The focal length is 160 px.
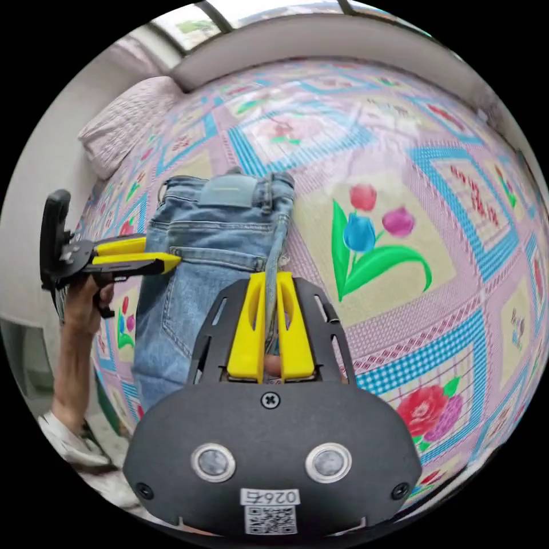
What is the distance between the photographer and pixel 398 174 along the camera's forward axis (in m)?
0.167

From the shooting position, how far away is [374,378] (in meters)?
0.139

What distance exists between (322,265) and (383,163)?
0.198 m

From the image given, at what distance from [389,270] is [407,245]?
0.145 feet

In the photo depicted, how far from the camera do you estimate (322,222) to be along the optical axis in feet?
0.614

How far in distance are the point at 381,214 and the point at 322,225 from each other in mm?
80

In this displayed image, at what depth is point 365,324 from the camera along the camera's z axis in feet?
0.509

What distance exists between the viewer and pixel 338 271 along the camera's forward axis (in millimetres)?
173

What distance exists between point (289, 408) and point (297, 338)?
34 mm

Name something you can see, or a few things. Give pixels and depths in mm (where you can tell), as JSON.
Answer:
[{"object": "pale pillow", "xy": [123, 123]}, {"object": "wide bed", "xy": [400, 229], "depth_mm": 159}]

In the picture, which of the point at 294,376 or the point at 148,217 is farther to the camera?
the point at 148,217

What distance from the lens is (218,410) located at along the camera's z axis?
0.133ft

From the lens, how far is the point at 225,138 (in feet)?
0.922

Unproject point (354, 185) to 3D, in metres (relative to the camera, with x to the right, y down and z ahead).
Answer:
(0.109, -0.129, 0.184)

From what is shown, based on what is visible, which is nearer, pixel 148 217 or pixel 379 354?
pixel 379 354

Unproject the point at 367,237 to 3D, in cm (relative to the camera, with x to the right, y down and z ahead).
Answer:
(11.0, -5.0, 17.0)

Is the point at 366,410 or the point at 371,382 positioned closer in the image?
the point at 366,410

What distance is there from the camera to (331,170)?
0.197m
